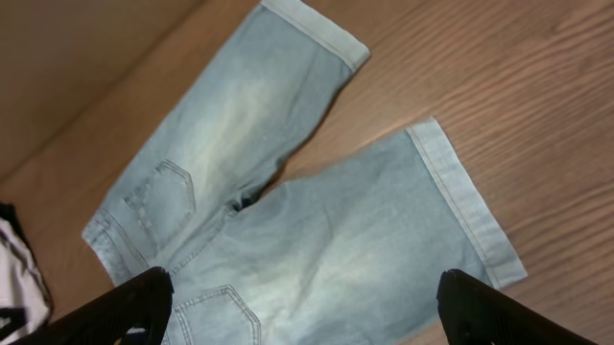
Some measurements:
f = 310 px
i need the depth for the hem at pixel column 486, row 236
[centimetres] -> 33.4 cm
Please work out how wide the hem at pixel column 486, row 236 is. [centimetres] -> 3.3 cm
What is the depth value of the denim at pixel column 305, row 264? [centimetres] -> 40.7 cm
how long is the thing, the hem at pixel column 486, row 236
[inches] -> 7.8 in
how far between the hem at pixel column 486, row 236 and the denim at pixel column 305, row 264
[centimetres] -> 21.5 cm
